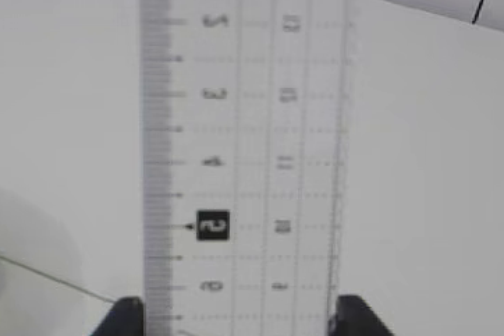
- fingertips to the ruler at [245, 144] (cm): 3
